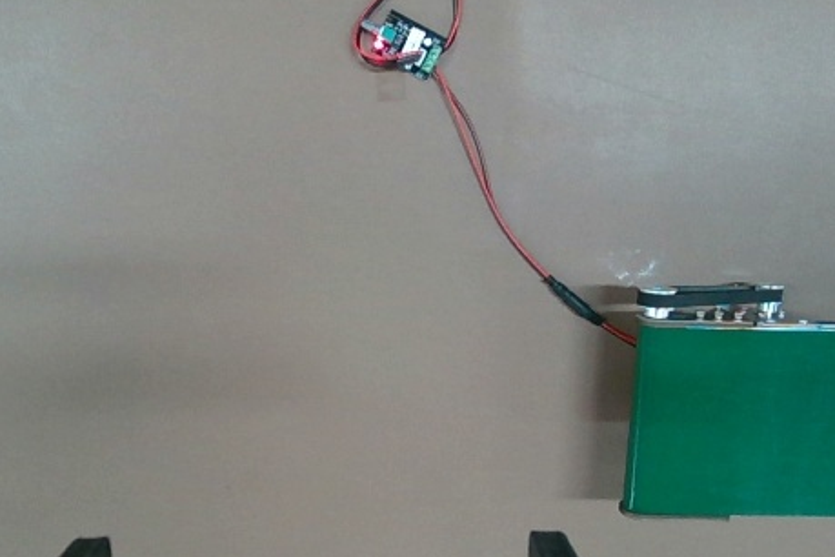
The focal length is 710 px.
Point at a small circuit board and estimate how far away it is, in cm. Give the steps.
Location: (402, 35)
Opposite edges: (380, 29), (437, 61)
Apparent size = √((437 - 380)² + (61 - 29)²) = 65 px
True size ≈ 5.0 cm
Depth = focal length × true size / apparent size = 710 × 5.0 / 65 = 54.6 cm
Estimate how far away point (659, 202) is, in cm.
57.0
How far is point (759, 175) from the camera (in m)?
0.566
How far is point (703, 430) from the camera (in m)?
0.531
